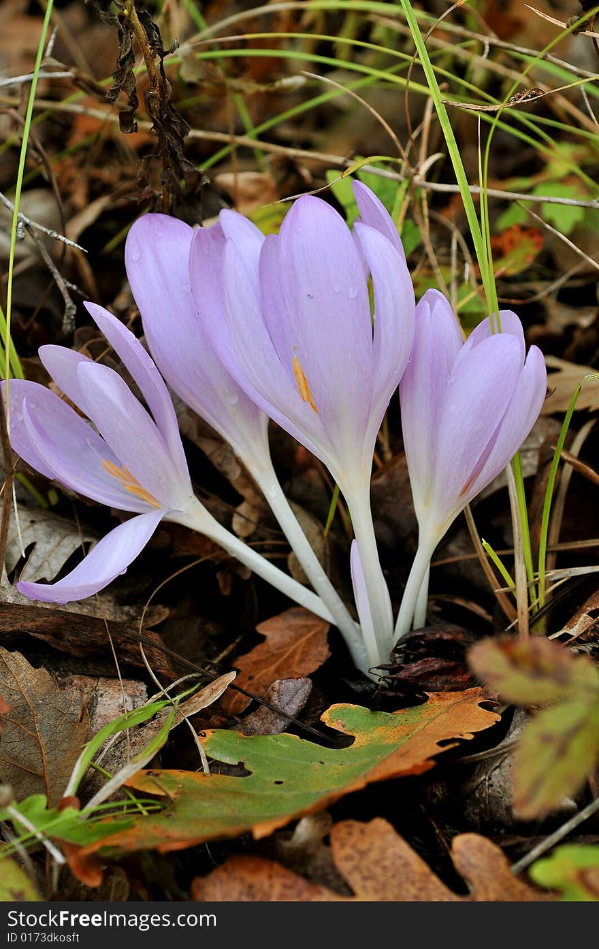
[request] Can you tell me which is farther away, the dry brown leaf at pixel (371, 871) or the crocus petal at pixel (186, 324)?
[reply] The crocus petal.
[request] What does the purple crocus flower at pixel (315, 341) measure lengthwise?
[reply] 84 millimetres.
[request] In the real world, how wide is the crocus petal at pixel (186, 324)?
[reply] 16 millimetres.
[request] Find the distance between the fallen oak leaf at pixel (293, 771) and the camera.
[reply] 206 millimetres.
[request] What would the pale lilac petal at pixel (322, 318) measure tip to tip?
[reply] 49 millimetres.
